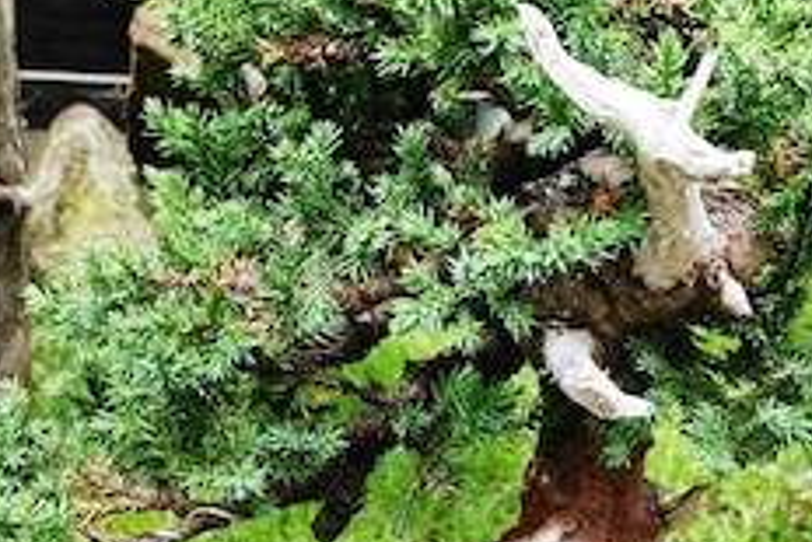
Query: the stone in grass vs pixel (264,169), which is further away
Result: stone in grass
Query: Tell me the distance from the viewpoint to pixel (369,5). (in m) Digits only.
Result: 1.25
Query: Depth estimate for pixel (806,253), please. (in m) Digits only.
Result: 1.26
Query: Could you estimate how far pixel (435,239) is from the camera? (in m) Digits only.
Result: 1.24
